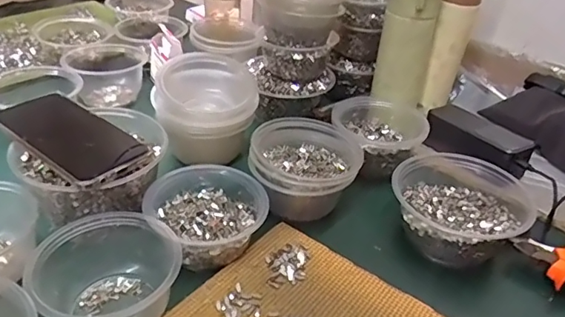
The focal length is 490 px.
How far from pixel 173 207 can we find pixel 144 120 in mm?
109

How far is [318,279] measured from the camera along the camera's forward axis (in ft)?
1.483

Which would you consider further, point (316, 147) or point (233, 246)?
point (316, 147)

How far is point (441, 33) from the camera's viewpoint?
2.082 ft

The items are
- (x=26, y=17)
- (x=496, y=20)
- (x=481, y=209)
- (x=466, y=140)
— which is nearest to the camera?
(x=481, y=209)

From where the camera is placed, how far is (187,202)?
1.618ft

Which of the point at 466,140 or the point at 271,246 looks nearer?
the point at 271,246

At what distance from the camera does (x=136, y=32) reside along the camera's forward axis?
84.8 centimetres

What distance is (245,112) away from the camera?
0.590m

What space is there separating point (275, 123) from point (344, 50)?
240mm

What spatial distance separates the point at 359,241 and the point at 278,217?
0.091 metres

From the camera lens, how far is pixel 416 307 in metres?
0.432

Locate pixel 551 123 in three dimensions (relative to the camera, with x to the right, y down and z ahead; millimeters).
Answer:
(353, -46, 645)

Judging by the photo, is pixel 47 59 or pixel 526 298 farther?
pixel 47 59

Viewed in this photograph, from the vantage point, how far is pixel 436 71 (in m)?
0.668

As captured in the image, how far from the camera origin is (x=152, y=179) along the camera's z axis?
18.80 inches

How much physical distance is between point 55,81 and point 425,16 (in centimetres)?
48.6

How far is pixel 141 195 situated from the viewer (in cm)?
47.4

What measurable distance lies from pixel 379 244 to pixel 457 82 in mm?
350

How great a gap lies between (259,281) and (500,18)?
557mm

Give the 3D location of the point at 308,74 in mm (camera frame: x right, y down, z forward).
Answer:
(34, -113, 660)

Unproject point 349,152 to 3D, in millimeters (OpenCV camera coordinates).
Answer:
(74, -6, 544)

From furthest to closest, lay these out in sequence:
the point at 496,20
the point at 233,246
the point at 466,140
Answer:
the point at 496,20 → the point at 466,140 → the point at 233,246
